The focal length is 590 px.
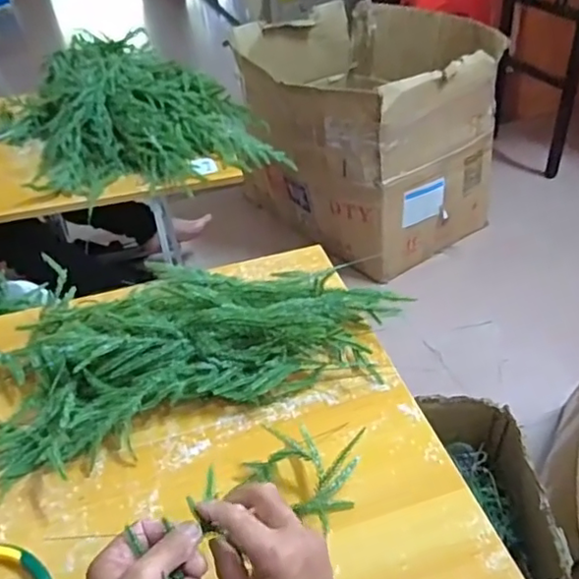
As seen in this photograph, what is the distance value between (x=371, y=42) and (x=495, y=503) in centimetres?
153.3

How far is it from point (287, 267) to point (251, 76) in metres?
0.847

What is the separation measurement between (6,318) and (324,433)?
44.9cm

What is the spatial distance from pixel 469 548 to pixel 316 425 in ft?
0.678

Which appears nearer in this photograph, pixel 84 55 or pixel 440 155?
pixel 84 55

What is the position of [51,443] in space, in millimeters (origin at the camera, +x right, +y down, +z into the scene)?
(-241, 158, 589)

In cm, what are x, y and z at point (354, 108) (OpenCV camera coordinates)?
(14.6, -39.9, 135.7)

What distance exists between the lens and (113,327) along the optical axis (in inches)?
26.47

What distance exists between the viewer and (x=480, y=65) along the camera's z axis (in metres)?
1.457

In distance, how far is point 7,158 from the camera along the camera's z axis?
3.951 ft

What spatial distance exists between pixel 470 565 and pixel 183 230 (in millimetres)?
1304

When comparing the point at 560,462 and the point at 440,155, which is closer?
the point at 560,462

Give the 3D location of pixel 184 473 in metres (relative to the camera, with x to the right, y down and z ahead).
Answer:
(-0.112, 0.197, 0.613)

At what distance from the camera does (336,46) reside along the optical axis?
1938 millimetres

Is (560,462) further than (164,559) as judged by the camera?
Yes

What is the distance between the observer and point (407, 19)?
1.837 meters

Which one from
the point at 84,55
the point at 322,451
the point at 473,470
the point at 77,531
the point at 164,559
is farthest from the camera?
the point at 84,55

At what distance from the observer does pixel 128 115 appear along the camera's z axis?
45.18 inches

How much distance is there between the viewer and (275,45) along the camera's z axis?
179.9 centimetres

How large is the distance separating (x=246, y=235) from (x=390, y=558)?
4.786ft

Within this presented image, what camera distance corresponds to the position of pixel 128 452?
0.628 metres

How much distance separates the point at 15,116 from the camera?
4.339 ft

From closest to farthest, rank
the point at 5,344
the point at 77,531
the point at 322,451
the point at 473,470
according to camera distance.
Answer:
the point at 77,531, the point at 322,451, the point at 5,344, the point at 473,470
